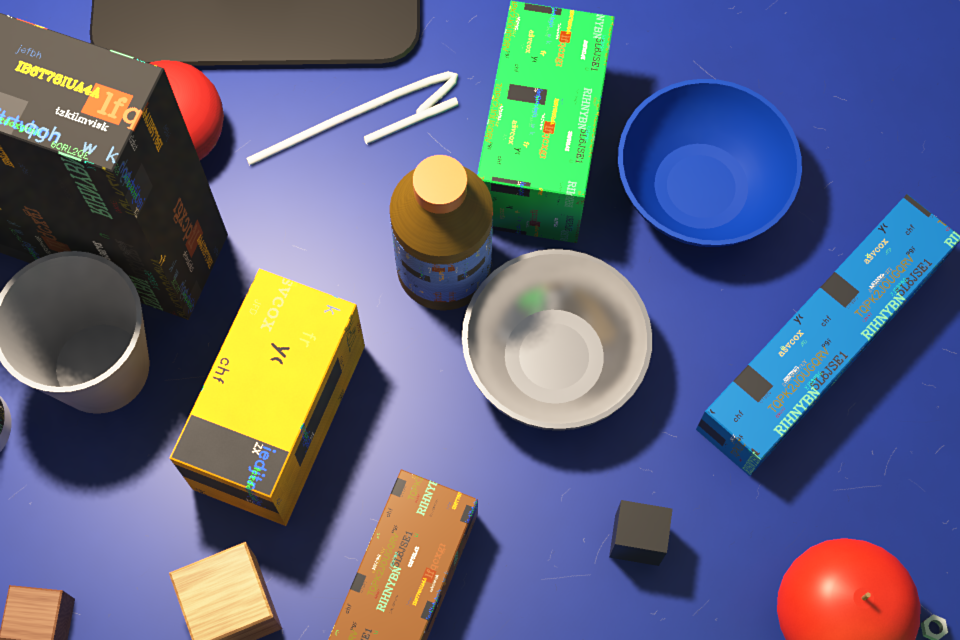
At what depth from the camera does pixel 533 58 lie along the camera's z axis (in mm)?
933

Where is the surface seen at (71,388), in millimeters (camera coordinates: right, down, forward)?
(-227, 38, 845)

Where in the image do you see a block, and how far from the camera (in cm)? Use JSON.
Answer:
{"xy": [225, 597], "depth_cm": 84.5}

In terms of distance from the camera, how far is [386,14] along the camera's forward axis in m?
1.014

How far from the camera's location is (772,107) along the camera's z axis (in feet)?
3.134

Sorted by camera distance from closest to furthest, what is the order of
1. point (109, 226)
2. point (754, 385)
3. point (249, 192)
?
point (109, 226), point (754, 385), point (249, 192)

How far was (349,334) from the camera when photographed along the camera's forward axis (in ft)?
2.904

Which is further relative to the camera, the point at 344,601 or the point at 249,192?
the point at 249,192

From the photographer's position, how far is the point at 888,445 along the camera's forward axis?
92.4 cm

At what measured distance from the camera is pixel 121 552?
900 millimetres

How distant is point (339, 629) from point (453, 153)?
32.2cm

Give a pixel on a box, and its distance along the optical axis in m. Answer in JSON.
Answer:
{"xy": [827, 334], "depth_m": 0.905}

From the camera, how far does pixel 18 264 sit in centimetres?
96.2

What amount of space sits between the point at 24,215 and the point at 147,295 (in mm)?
95

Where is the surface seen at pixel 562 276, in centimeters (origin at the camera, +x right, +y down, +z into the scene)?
(5.1, -2.7, 93.9)

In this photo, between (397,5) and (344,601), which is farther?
(397,5)

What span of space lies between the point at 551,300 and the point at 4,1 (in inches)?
16.80

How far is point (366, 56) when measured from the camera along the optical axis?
1.003 meters

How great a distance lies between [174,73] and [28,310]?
17.3cm
